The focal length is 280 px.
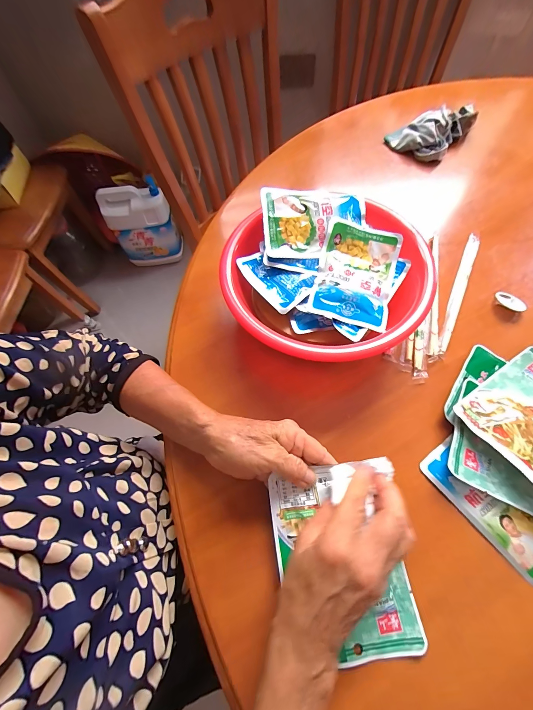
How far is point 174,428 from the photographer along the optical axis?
0.893ft

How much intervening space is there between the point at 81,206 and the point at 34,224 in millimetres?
238

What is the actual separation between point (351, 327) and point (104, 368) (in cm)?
27.1

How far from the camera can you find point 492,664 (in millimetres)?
224

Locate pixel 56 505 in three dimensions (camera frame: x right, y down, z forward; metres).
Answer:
(-0.153, 0.109, 0.203)

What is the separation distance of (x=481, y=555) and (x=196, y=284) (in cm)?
44.0

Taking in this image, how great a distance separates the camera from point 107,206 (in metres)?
1.103

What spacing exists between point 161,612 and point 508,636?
0.292 m

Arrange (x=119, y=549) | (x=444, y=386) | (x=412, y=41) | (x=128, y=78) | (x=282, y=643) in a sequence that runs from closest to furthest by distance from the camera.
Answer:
(x=282, y=643)
(x=119, y=549)
(x=444, y=386)
(x=128, y=78)
(x=412, y=41)

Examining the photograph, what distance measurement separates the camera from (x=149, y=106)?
597mm

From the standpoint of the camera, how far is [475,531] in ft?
0.865

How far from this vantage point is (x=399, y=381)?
32.5 centimetres

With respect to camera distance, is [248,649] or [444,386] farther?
[444,386]

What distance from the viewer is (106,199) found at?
109.2 cm

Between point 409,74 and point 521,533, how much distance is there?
141.7cm

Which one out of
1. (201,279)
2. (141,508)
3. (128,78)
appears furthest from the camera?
(128,78)

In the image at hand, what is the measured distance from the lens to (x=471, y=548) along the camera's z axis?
10.18 inches

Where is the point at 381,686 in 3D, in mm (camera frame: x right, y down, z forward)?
(91, 264, 223)

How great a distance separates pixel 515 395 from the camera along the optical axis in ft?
0.979

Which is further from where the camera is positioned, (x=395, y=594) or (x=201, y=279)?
(x=201, y=279)

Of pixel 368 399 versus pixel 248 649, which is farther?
pixel 368 399

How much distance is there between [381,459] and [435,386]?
0.385 feet

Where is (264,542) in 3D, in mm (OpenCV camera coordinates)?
(-2, 175, 262)
